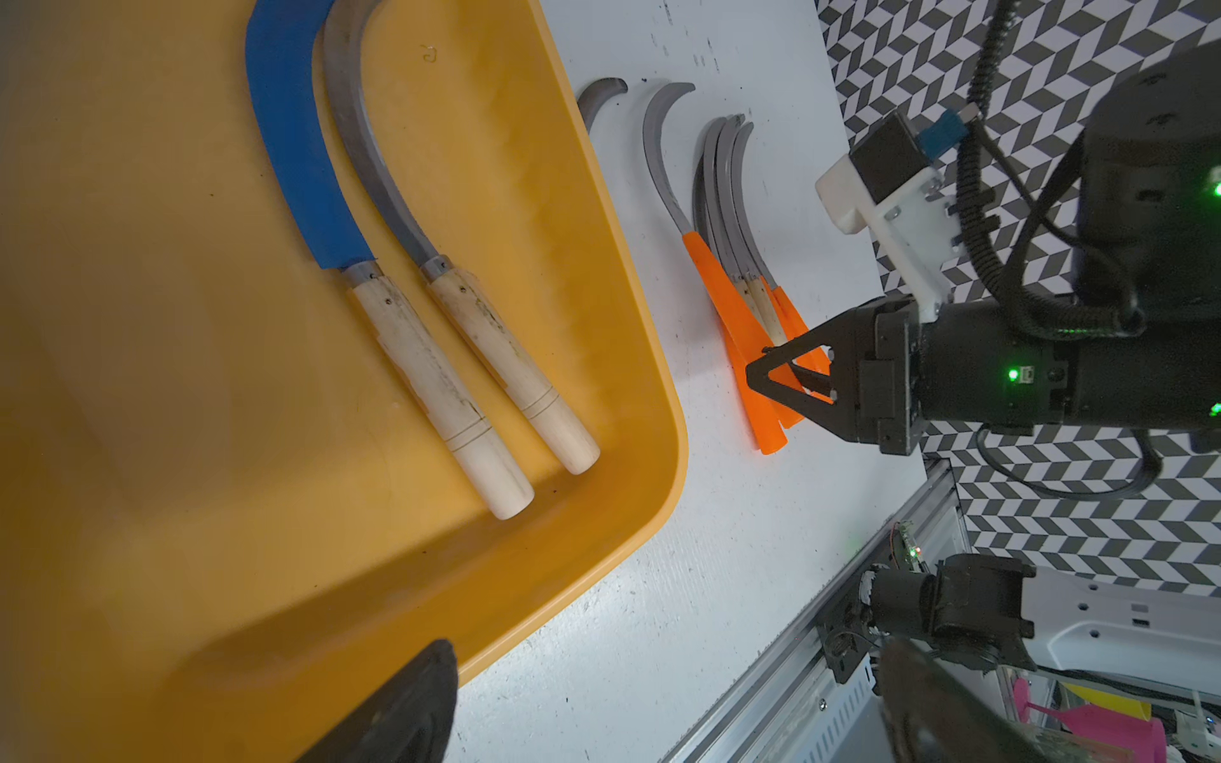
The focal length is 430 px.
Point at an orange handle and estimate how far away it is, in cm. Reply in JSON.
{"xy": [760, 414], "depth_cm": 37.7}
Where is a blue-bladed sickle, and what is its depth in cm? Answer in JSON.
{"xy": [286, 22], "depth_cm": 20.1}
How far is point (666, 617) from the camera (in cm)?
31.4
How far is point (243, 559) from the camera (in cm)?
18.0
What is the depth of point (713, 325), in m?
0.378
